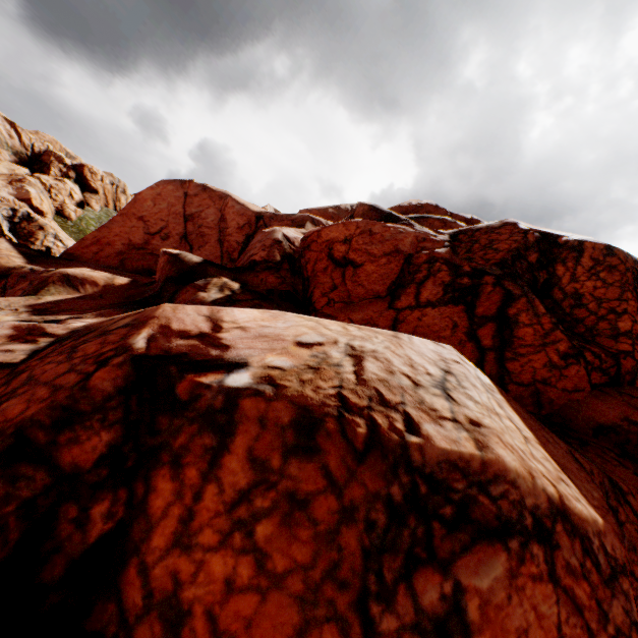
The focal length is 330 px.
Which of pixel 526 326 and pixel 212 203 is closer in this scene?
pixel 526 326

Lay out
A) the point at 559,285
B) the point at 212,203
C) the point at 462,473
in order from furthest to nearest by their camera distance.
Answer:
the point at 212,203 > the point at 559,285 > the point at 462,473

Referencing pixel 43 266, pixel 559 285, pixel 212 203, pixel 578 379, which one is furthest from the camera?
pixel 212 203

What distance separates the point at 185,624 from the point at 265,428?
7.05 ft

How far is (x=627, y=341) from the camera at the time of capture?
1206cm

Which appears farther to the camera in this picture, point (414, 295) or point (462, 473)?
point (414, 295)

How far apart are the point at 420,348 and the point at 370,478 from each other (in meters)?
3.80

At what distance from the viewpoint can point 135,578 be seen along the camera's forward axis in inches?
154

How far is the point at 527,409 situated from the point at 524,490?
28.1 ft

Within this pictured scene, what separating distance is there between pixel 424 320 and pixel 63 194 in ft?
181

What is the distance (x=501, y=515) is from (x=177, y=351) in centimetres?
513

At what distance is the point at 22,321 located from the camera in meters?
12.6

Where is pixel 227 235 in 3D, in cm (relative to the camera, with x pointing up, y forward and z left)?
(667, 2602, 728)

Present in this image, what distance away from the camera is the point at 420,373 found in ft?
19.7

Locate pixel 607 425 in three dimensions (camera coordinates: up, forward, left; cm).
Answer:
(-355, 1077, -962)

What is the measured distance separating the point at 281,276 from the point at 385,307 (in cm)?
639

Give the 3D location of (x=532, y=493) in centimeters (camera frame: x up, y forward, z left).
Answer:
(-254, 474, -313)

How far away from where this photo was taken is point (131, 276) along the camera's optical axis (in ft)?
65.9

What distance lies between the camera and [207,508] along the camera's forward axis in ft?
12.9

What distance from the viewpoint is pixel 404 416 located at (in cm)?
464

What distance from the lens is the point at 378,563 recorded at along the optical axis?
3.52 m

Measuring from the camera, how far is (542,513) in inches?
186

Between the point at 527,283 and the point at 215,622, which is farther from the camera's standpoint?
the point at 527,283
